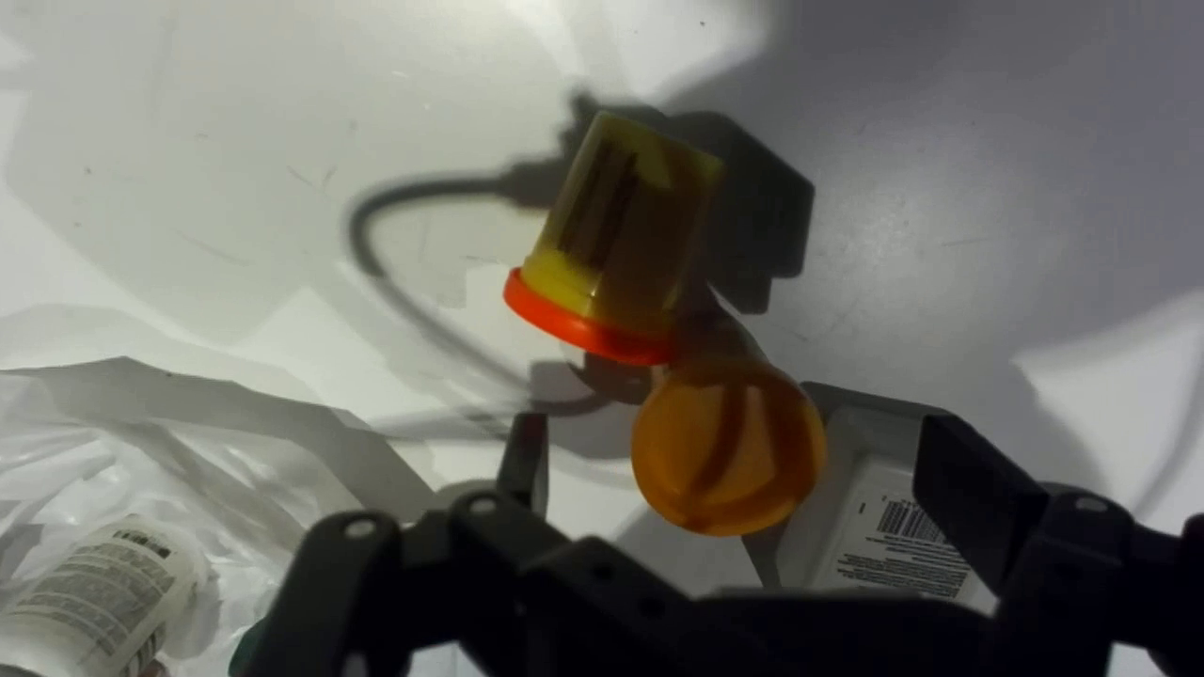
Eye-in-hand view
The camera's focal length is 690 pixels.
**Width of the orange-lidded cup greater than 2 cm?**
yes

